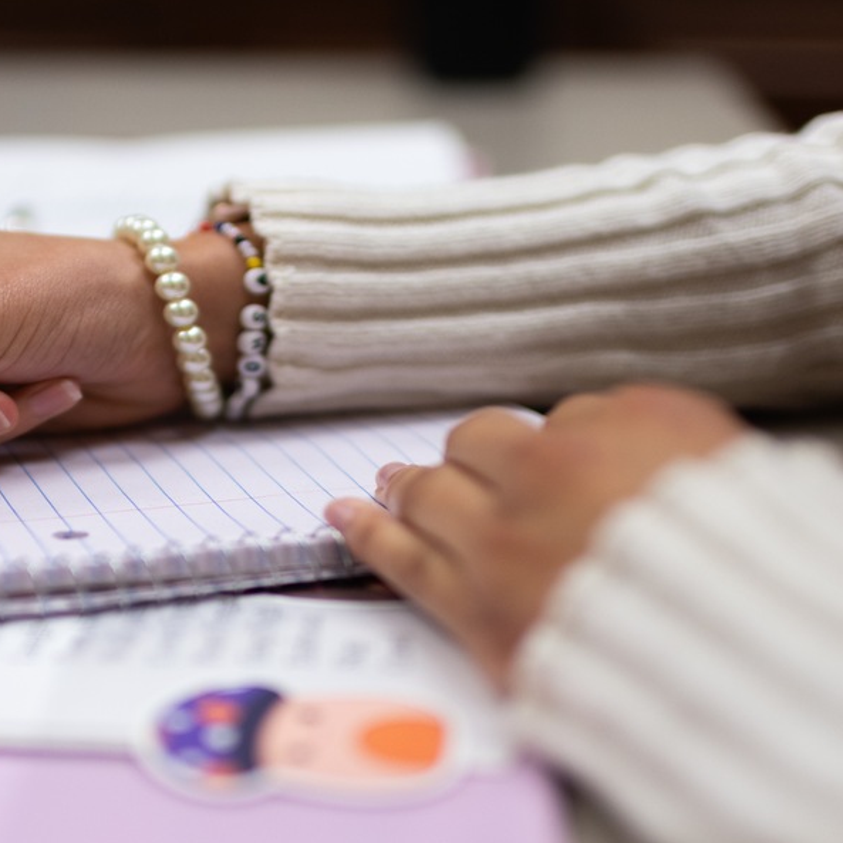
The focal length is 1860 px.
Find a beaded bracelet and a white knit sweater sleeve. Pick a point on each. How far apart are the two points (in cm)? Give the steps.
Beaded bracelet: at (178, 312), depth ≈ 54.4 cm
White knit sweater sleeve: at (685, 260), depth ≈ 56.7 cm
Gap across the image ≈ 15.4 cm
Depth gap = 56.7 - 54.4 = 2.3 cm
Distance = √(gap across the image² + depth gap²) = √(15.4² + 2.3²) = 15.6 cm
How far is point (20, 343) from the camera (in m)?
0.524
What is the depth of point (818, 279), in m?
0.565
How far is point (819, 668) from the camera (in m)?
0.357
